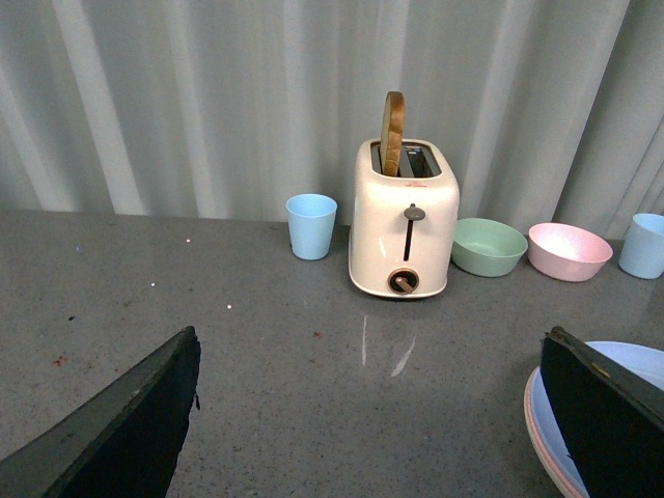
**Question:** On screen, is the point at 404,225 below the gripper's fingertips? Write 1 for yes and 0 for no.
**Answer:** 0

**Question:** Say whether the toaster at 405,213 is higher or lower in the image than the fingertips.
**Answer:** higher

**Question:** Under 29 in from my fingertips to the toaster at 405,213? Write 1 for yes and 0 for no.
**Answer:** 1

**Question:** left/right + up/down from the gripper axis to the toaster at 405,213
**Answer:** 3.0 in to the right, 5.0 in down

